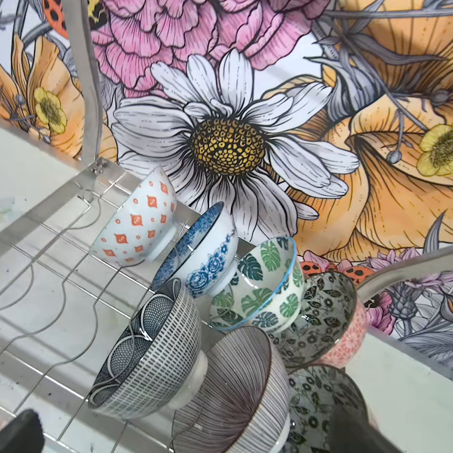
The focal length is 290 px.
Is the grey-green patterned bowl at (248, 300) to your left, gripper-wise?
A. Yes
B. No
B
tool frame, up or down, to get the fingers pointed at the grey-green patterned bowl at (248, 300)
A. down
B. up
A
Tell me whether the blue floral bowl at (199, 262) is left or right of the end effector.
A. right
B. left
A
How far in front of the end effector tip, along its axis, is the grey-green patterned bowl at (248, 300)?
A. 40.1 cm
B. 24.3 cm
B
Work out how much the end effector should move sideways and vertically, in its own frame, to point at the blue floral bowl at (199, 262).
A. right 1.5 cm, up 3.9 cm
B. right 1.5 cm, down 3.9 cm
B
